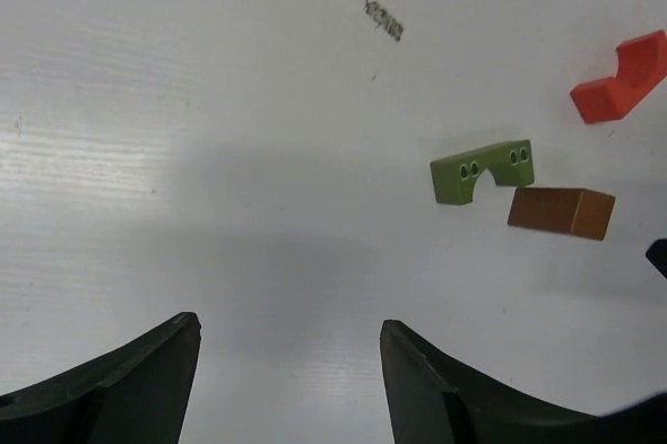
(1) Does the olive green arch block @ (507,158) appear somewhere other than left of the photo's centre?
Solution: yes
(2) In the camera image, which side of the olive green arch block @ (507,158), right or left, is the one farther from the gripper?
Solution: right
(3) If the image is split into two equal columns numbered 0 and 1 from the right, which holds the brown block @ (578,211), column 0 or column 1?
Solution: column 0
